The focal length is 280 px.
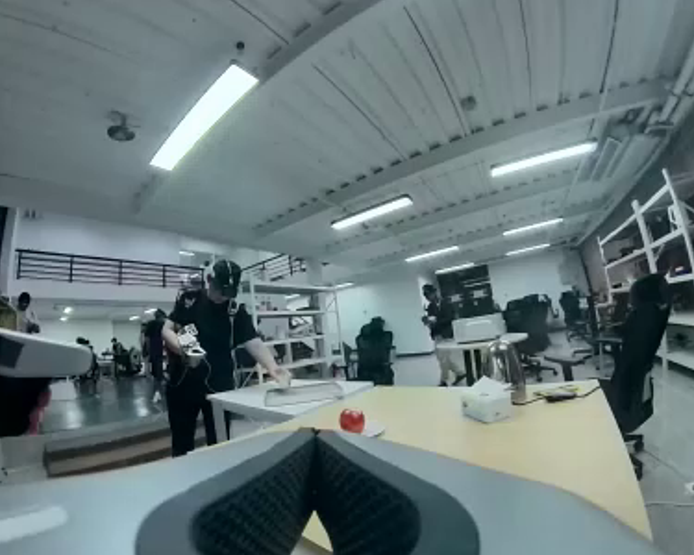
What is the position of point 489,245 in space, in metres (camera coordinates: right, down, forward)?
(2.837, -0.658, 5.346)

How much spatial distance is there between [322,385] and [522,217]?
548.7cm

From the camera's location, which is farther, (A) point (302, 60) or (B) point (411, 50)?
(B) point (411, 50)

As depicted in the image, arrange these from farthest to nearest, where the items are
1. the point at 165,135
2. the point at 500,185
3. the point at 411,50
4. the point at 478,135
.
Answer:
the point at 500,185 > the point at 478,135 > the point at 165,135 > the point at 411,50

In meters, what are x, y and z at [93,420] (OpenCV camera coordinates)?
(-2.746, 1.555, 2.138)

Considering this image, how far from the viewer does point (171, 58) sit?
1366 mm

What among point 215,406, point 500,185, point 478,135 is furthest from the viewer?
point 500,185

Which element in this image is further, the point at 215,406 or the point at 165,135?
the point at 165,135

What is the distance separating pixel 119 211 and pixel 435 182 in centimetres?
426.3

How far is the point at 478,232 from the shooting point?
213.34 inches

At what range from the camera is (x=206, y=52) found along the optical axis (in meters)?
1.418

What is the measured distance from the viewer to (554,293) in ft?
16.289

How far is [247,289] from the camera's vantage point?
3840 mm

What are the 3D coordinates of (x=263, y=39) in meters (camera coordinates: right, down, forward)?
(-0.490, -1.517, 1.442)

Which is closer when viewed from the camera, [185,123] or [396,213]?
[185,123]

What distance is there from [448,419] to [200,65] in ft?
7.795

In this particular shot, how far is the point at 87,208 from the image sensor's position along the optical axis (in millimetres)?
2696

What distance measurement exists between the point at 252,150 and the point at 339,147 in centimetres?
87.3

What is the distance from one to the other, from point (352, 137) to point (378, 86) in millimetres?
659

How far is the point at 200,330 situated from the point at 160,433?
1987 mm

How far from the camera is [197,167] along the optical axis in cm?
260.4

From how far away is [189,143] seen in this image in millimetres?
1761

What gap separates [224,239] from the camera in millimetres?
4070
